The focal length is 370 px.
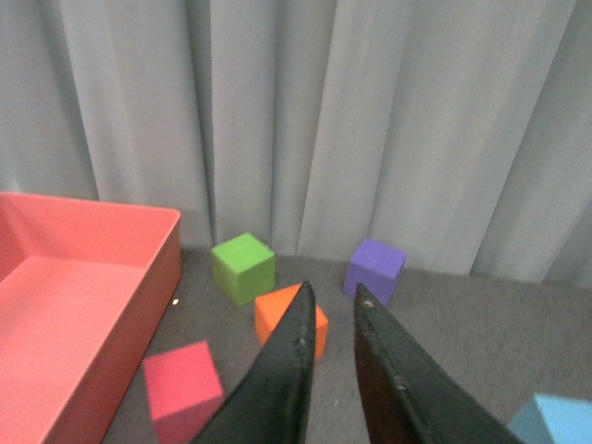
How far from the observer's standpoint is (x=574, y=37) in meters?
0.402

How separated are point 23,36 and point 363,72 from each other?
41.1 centimetres

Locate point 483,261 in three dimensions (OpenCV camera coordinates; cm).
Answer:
(29.8, 5.4, 58.3)

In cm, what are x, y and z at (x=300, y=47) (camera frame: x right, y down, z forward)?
(0.6, -21.1, 43.1)

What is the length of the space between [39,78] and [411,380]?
581 mm

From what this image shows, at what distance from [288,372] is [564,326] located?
568 mm

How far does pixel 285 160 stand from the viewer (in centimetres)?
51.0

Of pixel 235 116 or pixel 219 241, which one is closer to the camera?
pixel 235 116

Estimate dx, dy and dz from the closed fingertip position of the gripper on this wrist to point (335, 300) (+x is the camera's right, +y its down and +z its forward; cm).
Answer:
(4.4, 8.1, 40.2)

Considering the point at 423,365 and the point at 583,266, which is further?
the point at 583,266

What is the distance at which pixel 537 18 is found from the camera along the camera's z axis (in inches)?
14.80

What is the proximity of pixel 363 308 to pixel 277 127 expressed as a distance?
0.428 metres

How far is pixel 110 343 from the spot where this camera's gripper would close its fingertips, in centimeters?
29.8

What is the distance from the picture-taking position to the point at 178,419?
1.039 ft

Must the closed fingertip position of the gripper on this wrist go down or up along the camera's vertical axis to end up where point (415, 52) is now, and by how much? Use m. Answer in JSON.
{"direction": "up", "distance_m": 0.218}

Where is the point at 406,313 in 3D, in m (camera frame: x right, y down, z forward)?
(0.149, 0.115, 0.493)

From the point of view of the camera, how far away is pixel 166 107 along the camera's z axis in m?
0.464

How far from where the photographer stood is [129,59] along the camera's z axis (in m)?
0.436

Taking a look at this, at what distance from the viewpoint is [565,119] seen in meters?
0.443

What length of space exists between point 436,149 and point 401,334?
438 millimetres

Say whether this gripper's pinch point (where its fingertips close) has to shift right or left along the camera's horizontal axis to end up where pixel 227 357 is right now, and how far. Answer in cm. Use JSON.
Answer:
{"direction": "left", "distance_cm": 8.7}

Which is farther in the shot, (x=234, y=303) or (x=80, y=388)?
(x=234, y=303)

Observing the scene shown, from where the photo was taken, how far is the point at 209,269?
54.0 cm

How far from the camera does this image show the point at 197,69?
1.517 ft

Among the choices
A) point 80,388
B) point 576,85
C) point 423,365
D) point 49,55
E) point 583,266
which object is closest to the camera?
point 423,365

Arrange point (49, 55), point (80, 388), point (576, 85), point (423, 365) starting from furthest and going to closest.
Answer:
point (49, 55), point (576, 85), point (80, 388), point (423, 365)

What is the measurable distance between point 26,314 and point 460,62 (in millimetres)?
595
